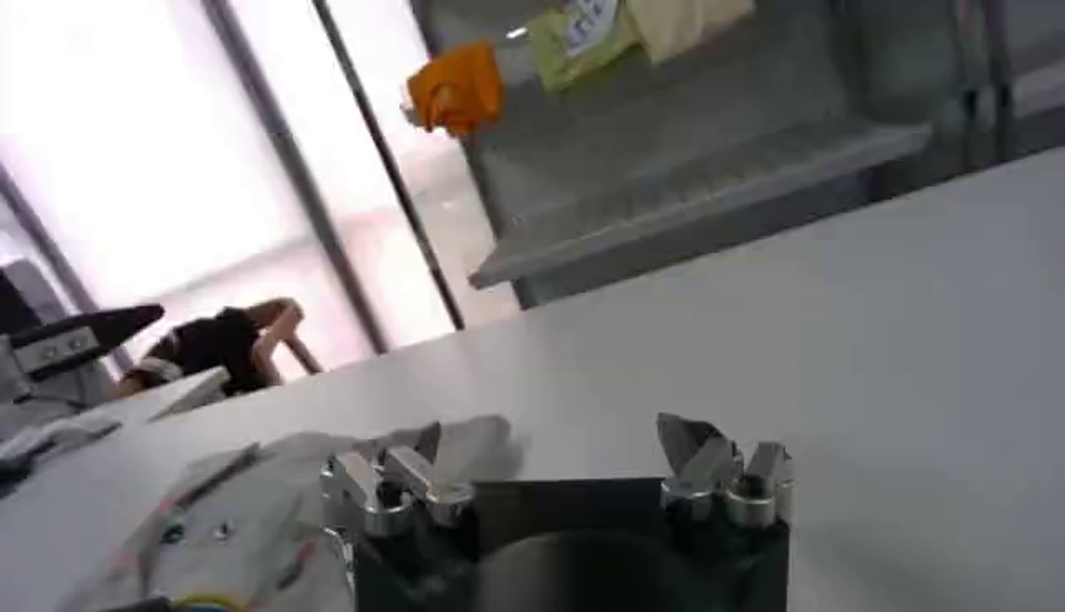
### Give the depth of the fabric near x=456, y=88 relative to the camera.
105.7 cm

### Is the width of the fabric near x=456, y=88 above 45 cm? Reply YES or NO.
NO

